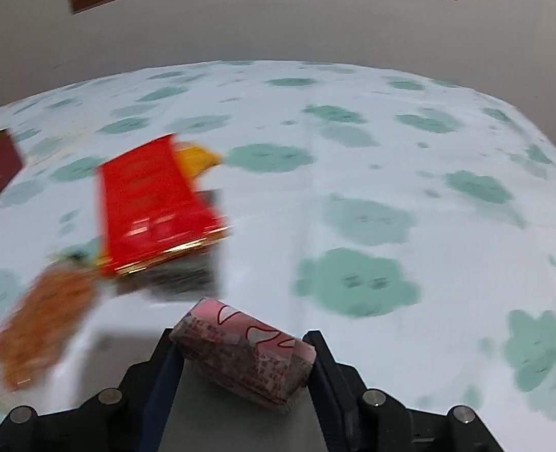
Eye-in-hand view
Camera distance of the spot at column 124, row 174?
approx. 0.169 meters

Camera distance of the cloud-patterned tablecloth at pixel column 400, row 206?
approx. 0.209 meters

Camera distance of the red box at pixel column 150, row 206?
approx. 0.146 meters

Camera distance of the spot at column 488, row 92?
approx. 1.008 meters

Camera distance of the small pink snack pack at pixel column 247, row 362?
approx. 0.091 meters

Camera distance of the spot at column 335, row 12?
approx. 0.929 meters

